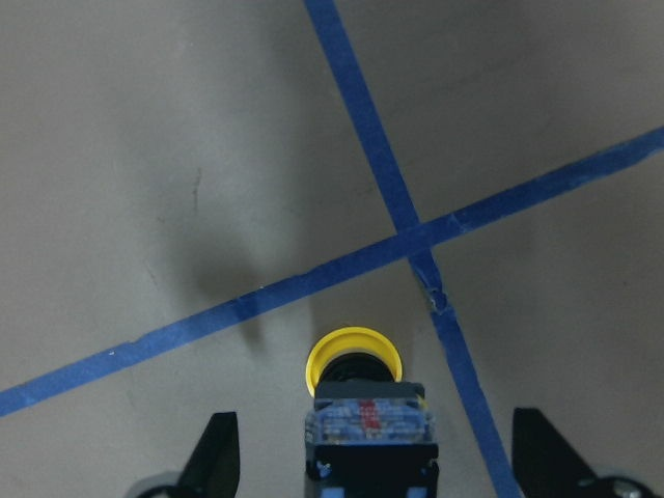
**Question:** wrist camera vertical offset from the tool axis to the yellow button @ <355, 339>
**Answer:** In the wrist view, the vertical jog that puts the tool tip in line with the yellow button @ <355, 339> is 18 mm up.

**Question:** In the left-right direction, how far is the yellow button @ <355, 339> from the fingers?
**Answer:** To be in line with the yellow button @ <355, 339>, the fingertips should slide 4 mm to the left.

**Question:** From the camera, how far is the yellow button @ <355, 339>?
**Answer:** The yellow button @ <355, 339> sits 194 mm from the camera.

